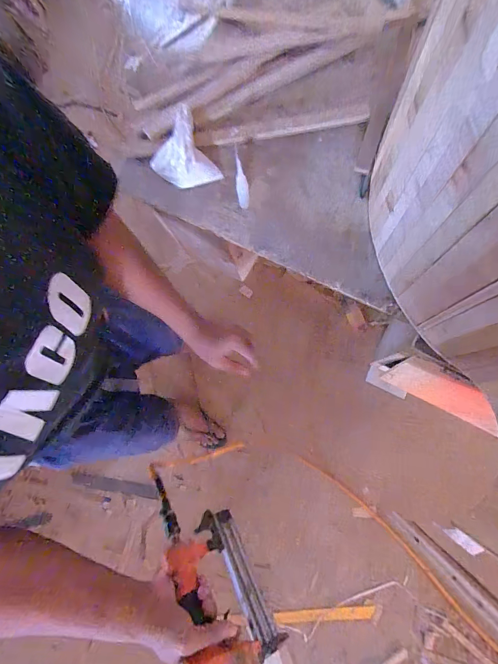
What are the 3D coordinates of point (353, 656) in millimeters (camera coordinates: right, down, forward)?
(361, 1126, 1092)

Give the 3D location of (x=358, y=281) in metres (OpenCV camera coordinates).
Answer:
(0.184, -0.085, 0.530)

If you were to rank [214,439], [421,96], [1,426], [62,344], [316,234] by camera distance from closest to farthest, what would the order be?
[1,426] < [62,344] < [421,96] < [316,234] < [214,439]

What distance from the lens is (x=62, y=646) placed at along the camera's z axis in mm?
1486

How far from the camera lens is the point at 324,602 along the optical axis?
1125 mm

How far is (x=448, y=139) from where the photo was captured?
30.4cm

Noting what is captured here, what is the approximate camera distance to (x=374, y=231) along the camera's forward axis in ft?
1.693

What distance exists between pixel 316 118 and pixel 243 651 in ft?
2.820

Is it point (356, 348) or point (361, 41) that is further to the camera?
point (356, 348)

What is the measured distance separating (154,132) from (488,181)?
1.931ft

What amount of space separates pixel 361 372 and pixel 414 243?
0.972 m

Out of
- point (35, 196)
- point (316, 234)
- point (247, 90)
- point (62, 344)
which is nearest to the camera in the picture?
point (62, 344)

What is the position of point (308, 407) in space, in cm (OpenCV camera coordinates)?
(25.6, 32.3, 135.6)

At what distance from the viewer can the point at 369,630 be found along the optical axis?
3.694 feet

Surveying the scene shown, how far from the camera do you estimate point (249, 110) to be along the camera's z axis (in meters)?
0.643

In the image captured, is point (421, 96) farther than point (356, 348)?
No

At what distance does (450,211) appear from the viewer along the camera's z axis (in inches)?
12.85

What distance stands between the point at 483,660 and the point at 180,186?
66.85 inches

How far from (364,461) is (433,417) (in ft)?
0.980

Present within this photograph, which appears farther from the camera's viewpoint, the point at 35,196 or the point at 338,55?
the point at 338,55

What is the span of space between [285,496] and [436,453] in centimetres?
57.1

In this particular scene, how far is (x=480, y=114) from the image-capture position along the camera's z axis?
26.1cm

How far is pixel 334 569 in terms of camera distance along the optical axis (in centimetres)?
113.8
